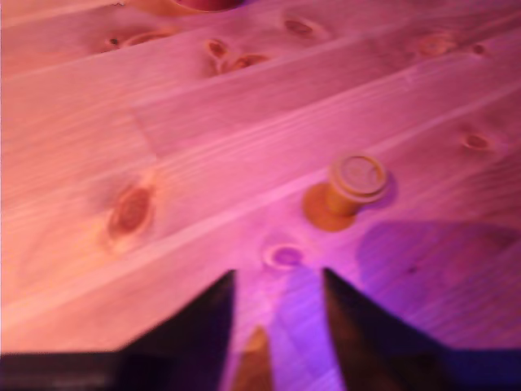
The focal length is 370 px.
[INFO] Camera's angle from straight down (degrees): 30
